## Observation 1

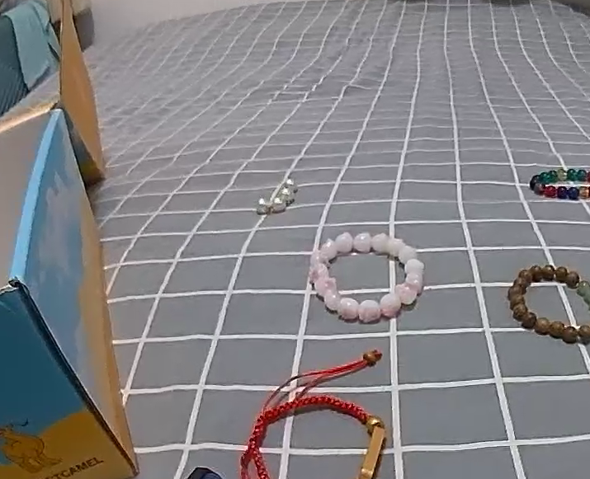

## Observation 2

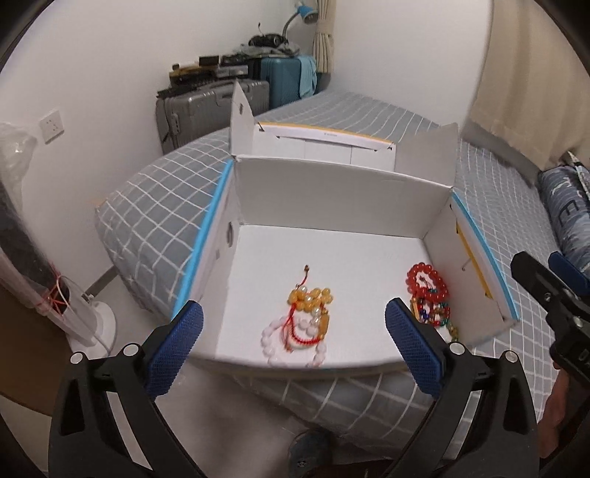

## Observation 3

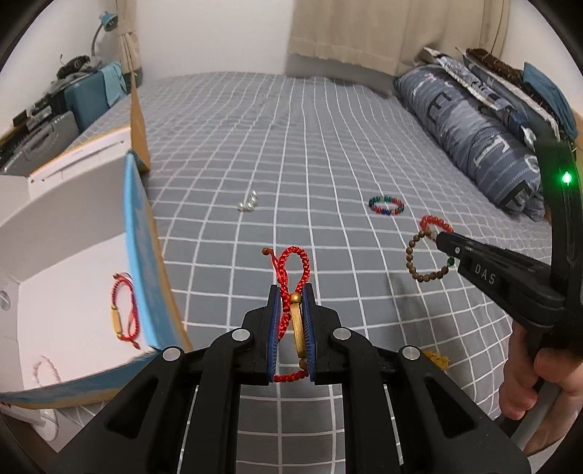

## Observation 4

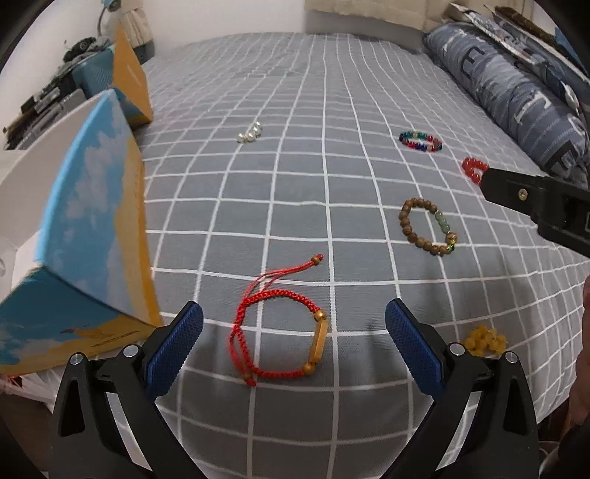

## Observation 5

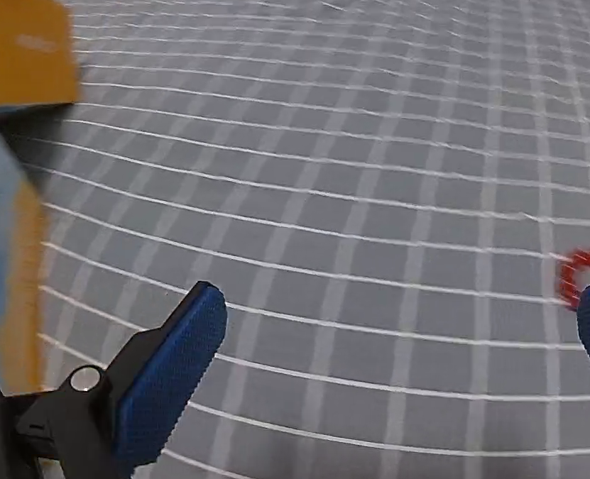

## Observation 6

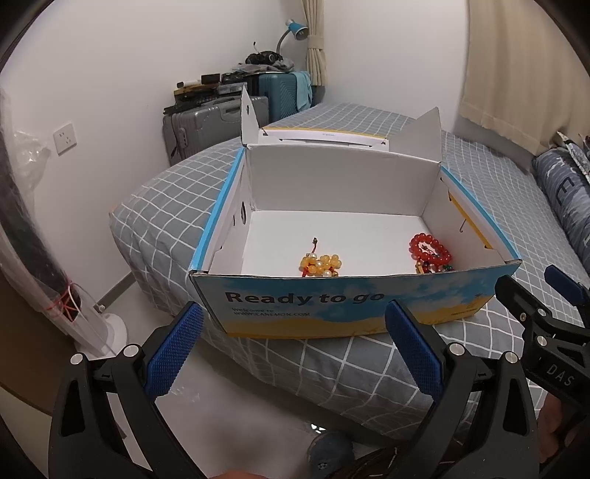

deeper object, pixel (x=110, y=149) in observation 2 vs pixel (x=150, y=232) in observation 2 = Pixel (x=110, y=149) in observation 2.
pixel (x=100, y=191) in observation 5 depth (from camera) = 38.2 cm.
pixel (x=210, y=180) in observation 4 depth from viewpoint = 21.7 cm.
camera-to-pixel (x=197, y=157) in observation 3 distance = 42.9 cm.
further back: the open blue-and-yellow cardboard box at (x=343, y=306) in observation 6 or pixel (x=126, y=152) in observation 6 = Pixel (x=126, y=152) in observation 6.
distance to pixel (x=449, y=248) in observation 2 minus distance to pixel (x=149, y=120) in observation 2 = -38.6 cm.
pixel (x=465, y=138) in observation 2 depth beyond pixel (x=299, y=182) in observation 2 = 60.5 cm.
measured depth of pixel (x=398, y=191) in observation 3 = 42.3 cm.
